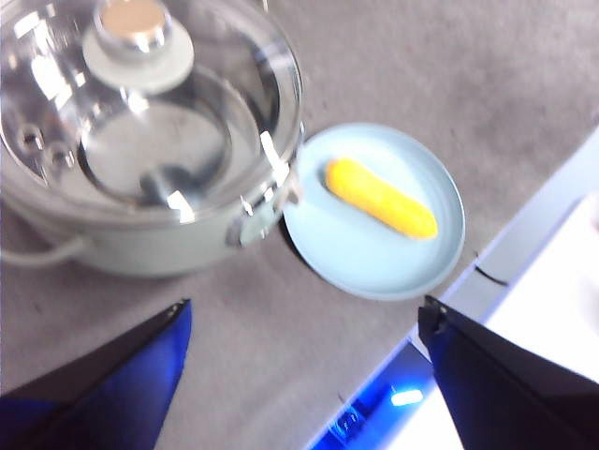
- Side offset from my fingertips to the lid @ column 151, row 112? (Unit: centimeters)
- left: 14.5 centimetres
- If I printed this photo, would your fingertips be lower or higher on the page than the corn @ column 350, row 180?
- lower
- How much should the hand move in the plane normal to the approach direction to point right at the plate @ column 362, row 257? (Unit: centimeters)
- right: 5.7 centimetres, down: 11.0 centimetres
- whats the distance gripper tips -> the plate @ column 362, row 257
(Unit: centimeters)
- approximately 30.4 centimetres
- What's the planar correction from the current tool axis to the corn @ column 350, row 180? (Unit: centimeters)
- right: 4.4 centimetres, down: 3.4 centimetres
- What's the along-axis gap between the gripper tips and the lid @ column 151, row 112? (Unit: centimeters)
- approximately 29.5 centimetres
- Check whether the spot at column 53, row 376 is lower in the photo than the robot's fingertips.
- yes
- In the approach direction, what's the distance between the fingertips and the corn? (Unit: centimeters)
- approximately 29.9 centimetres
